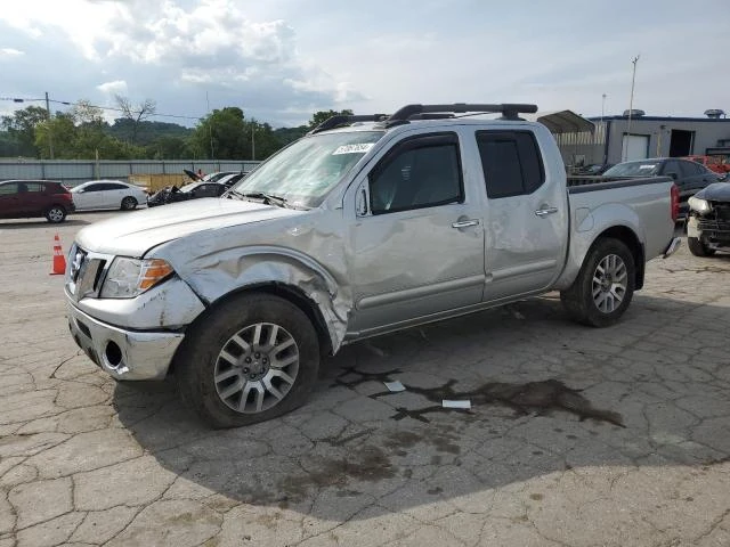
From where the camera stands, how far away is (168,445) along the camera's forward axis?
11.6ft

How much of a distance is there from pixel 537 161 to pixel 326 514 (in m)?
3.51

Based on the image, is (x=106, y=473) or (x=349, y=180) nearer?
(x=106, y=473)

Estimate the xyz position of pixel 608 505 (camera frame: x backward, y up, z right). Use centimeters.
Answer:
(-285, -110, 115)

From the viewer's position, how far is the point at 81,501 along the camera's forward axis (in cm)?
296

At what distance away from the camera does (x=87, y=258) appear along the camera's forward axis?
380cm

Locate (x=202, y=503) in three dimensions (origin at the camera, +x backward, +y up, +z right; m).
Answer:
(-2.93, -1.12, -0.79)

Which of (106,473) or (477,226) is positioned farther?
(477,226)

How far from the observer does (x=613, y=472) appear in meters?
3.14

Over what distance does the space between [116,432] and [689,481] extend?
10.6 ft

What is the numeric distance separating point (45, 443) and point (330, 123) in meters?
3.32

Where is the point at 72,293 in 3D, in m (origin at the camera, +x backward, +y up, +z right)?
(-3.93, -0.13, -1.91)

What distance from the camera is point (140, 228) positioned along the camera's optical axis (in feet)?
12.6

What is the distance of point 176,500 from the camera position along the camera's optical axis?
116 inches

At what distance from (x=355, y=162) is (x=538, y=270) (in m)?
1.96

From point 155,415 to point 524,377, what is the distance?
8.66ft

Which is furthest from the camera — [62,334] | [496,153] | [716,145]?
[716,145]

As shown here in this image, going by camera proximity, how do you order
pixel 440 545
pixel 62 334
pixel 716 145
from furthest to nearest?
1. pixel 716 145
2. pixel 62 334
3. pixel 440 545

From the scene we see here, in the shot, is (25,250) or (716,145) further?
(716,145)

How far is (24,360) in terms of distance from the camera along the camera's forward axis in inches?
198

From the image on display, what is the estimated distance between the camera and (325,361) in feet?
16.1

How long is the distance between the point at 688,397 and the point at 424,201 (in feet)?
7.42

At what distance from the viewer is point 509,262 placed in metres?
4.87
